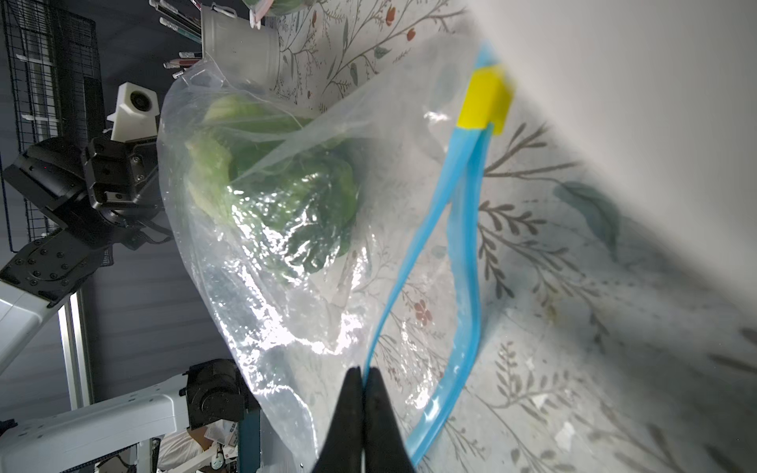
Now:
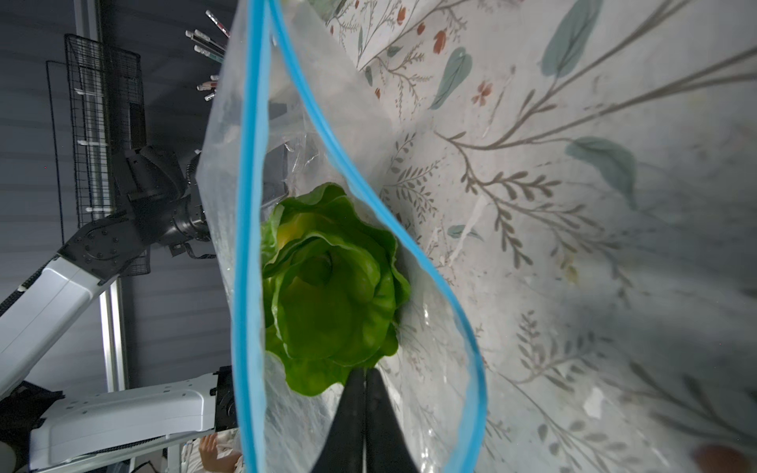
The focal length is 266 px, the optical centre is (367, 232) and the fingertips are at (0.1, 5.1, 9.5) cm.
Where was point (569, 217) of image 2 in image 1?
[552, 258]
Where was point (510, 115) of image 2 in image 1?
[499, 145]
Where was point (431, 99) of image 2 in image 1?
[419, 112]
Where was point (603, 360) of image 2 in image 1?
[576, 398]
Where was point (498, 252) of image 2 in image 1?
[481, 280]
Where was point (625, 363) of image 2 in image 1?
[596, 404]
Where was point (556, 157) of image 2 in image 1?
[544, 196]
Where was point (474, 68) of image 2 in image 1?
[463, 89]
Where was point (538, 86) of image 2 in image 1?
[529, 121]
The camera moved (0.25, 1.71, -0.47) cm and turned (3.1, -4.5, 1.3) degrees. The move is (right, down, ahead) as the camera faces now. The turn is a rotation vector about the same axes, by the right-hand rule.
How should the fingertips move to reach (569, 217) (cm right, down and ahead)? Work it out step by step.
Match in image 1: (552, 258)
Lens distortion: small
Without the rotation = (552, 258) rotated by (-3.1, 4.5, -1.3) degrees = (587, 270)
Disparity in y = 270 − 217 = 53 px
Pixels from centre = 270 − 232 = 38 px
Depth = (focal length × move down − pixels from centre × move ahead) / disparity = (266 × 1.71 − 38 × (-0.47)) / 53 = (454.86 − (-17.86)) / 53 = 472.72 / 53 = 8.9 cm
Right of the camera = (x − centre x) × depth / focal length = (569 − 367) × 8.9 / 266 = 6.8 cm
Down from the camera = (y − centre y) × depth / focal length = (217 − 232) × 8.9 / 266 = -0.5 cm
From the fingertips = (right, down, depth) − fingertips = (6.8, -0.5, 8.9) − (0.1, 5.1, 9.5) = (6.7, -5.6, -0.6) cm
Is that point where the fingertips would close? no
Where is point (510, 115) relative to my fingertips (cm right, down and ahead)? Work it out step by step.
Match in image 1: (499, 145)
Lens distortion: small
Without the rotation = (499, 145) rotated by (-3.1, 4.5, -1.3) degrees = (522, 154)
Disparity in y = 154 − 115 = 39 px
Pixels from centre = 154 − 232 = -78 px
Depth = (focal length × move down − pixels from centre × move ahead) / disparity = (266 × 1.71 − (-78) × (-0.47)) / 39 = (454.86 − 36.66) / 39 = 418.2 / 39 = 10.7 cm
Right of the camera ≈ 5.8 cm
Down from the camera ≈ -4.4 cm
From the fingertips = (right, down, depth) − fingertips = (5.8, -4.4, 10.7) − (0.1, 5.1, 9.5) = (5.7, -9.5, 1.2) cm
Is that point where the fingertips would close? no
